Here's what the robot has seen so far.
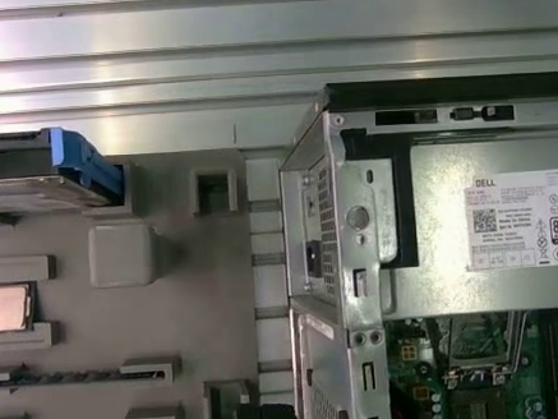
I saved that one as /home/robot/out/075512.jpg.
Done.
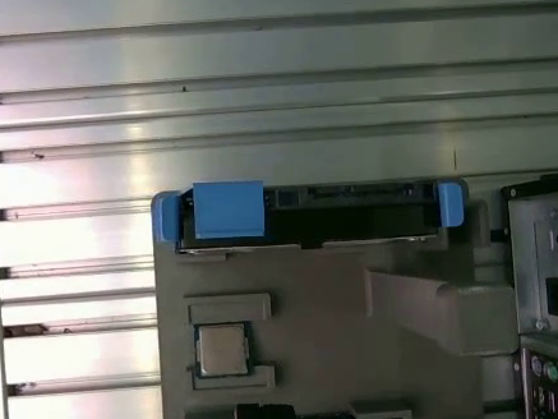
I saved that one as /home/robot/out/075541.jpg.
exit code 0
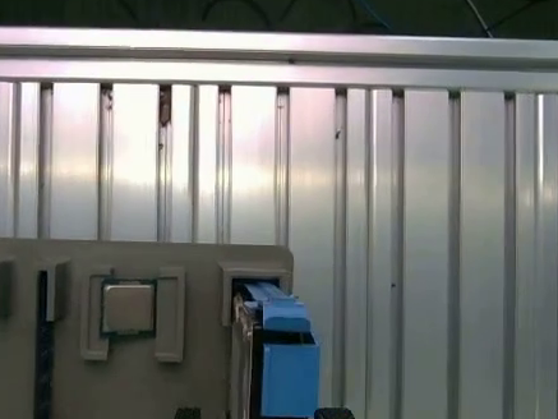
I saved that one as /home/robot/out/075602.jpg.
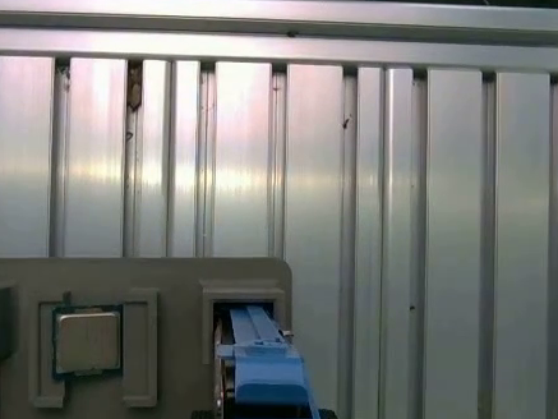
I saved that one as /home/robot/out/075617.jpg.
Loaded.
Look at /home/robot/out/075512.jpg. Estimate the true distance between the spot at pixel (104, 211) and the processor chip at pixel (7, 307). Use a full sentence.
The 3D distance between the spot at pixel (104, 211) and the processor chip at pixel (7, 307) comes to 4.0 inches.
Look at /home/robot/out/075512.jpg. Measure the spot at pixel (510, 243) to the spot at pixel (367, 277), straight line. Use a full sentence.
The distance of the spot at pixel (510, 243) from the spot at pixel (367, 277) is about 2.8 inches.
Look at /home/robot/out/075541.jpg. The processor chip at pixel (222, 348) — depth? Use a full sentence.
The z-distance from the camera to the processor chip at pixel (222, 348) is 12.8 inches.
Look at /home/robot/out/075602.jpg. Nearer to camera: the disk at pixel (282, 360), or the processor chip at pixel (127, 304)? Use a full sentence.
Between the disk at pixel (282, 360) and the processor chip at pixel (127, 304), the one closer to the camera is the disk.
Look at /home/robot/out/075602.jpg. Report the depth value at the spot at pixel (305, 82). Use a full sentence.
The range from the camera to the spot at pixel (305, 82) is 13.9 inches.
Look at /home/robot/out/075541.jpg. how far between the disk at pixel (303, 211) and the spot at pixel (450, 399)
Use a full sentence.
The segment joining the disk at pixel (303, 211) and the spot at pixel (450, 399) has a length of 9.0 inches.
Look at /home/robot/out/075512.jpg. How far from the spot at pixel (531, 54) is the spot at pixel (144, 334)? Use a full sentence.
The spot at pixel (144, 334) and the spot at pixel (531, 54) are 14.4 inches apart.
